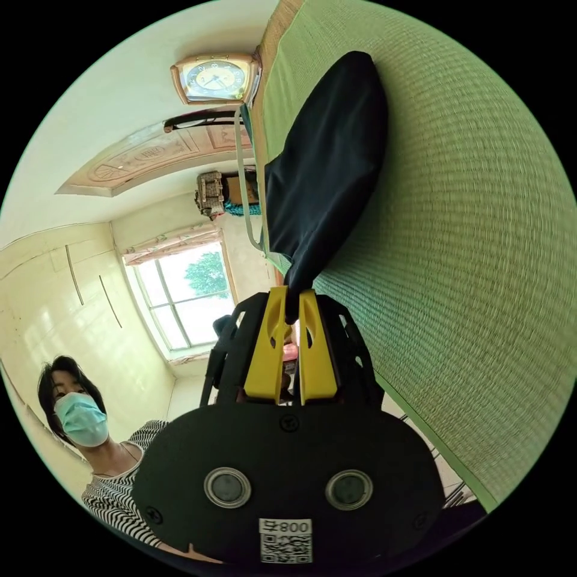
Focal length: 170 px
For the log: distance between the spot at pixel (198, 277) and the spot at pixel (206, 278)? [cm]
about 18.1 centimetres
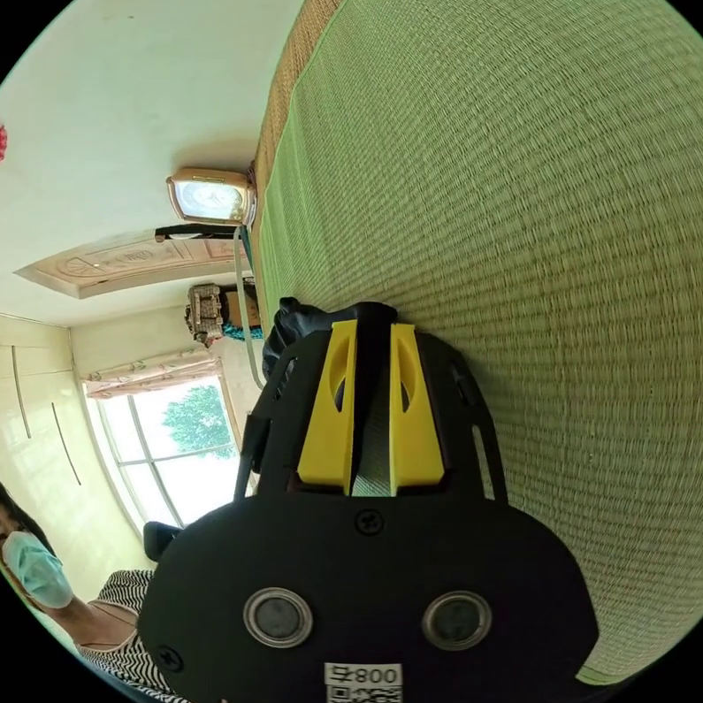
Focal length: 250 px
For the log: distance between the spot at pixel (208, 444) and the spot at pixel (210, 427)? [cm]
about 27.7 centimetres
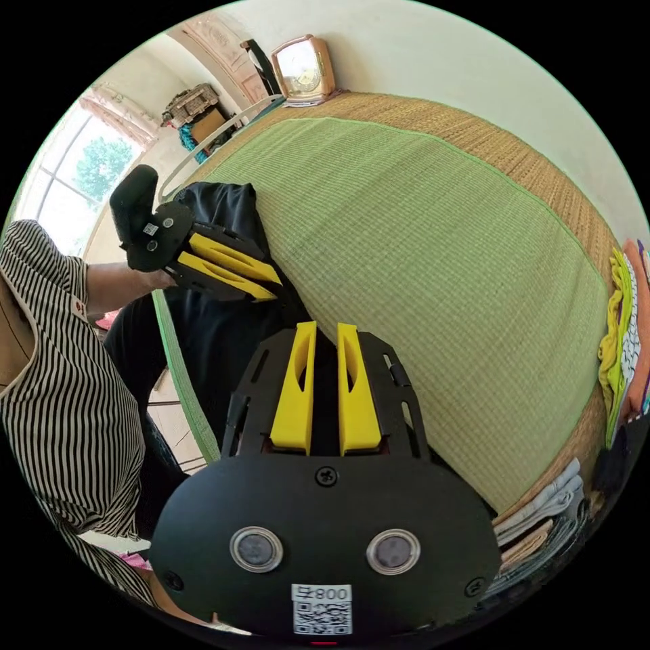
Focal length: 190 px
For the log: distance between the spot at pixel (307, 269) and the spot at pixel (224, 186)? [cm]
about 41.7 centimetres
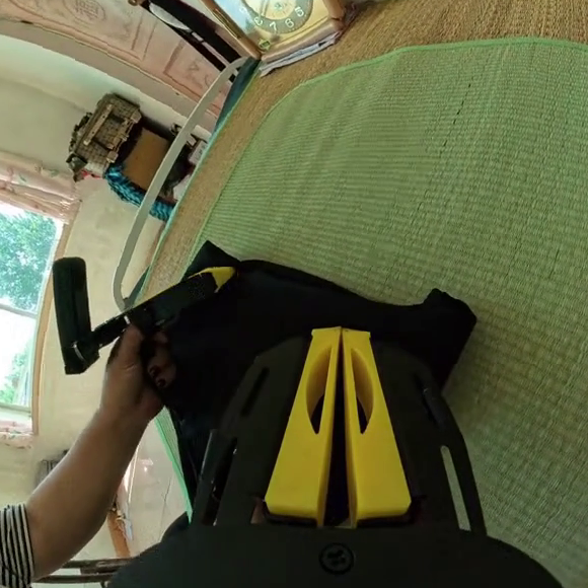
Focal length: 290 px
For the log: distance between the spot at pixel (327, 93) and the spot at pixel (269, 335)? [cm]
about 41.2 centimetres
